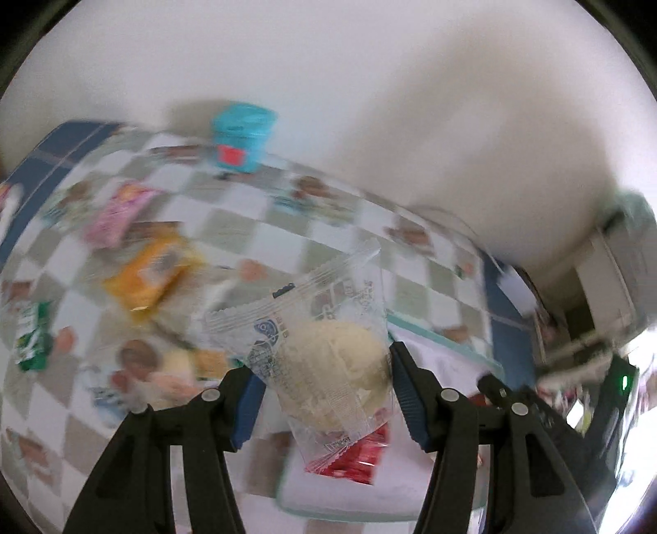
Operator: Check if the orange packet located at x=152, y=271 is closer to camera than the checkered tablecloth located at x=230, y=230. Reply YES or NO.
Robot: YES.
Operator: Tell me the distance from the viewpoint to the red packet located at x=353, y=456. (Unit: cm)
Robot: Approx. 18.0 centimetres.
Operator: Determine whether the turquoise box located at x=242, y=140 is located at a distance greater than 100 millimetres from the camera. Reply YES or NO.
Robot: YES.
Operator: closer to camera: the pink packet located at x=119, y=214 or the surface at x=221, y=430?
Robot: The surface at x=221, y=430.
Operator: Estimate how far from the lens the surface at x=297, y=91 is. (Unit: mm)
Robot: Approx. 297 millimetres.
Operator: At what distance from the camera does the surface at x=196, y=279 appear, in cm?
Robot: Approx. 22.6 centimetres.
